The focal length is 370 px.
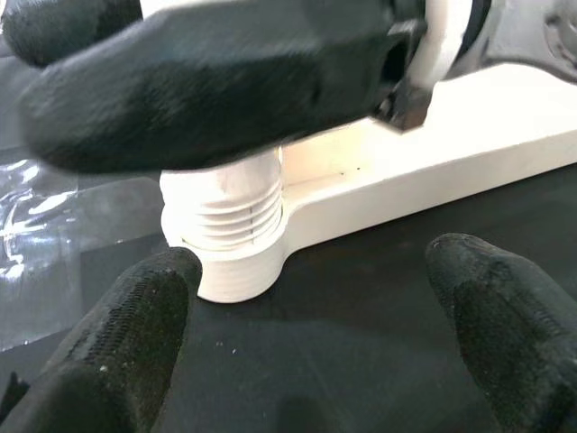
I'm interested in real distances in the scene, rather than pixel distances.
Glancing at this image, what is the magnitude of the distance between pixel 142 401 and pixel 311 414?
0.092 m

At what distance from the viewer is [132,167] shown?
0.064 m

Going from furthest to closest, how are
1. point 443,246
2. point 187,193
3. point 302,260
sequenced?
point 302,260 → point 187,193 → point 443,246

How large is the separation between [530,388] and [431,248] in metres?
0.042

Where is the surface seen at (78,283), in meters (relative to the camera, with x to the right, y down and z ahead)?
(-0.104, 0.034, 0.178)

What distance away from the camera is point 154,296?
7.4cm

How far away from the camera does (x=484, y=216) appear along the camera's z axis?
0.221m

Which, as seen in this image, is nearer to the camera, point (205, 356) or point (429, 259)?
point (429, 259)

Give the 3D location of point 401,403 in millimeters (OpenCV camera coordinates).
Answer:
(44, 74, 143)

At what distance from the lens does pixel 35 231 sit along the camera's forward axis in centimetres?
20.2

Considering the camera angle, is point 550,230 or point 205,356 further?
point 550,230

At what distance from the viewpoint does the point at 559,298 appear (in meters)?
0.063

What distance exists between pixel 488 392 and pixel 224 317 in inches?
4.65

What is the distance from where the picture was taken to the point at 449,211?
22.2cm

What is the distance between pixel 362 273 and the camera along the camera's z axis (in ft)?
0.609

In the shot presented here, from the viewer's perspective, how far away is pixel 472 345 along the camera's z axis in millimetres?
77

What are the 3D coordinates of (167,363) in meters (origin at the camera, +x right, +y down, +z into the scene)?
(-0.026, 0.031, 0.076)

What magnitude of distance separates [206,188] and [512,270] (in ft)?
0.322

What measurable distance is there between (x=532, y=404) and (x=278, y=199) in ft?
0.371

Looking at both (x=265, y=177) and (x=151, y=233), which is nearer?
(x=265, y=177)

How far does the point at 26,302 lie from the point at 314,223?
0.463 feet

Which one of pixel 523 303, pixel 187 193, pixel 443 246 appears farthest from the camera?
pixel 187 193

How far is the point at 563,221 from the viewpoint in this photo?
221mm
